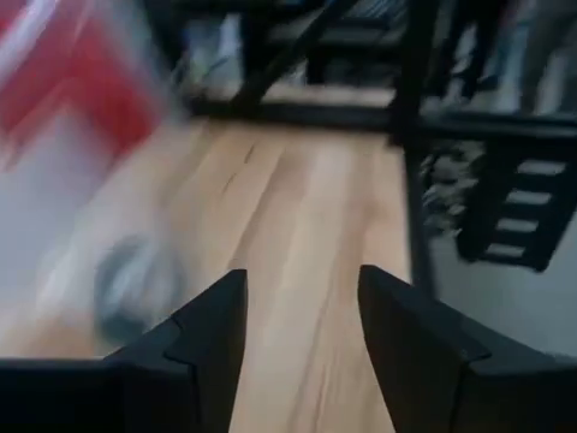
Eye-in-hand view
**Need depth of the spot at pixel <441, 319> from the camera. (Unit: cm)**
Looks like 7cm.

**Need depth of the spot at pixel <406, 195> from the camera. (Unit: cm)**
Looks like 40cm.

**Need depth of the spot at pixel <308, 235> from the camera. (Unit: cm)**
Looks like 35cm.

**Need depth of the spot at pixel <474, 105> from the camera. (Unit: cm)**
Looks like 53cm.

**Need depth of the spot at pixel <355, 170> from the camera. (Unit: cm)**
Looks like 45cm.

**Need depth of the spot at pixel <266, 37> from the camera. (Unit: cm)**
Looks like 87cm.

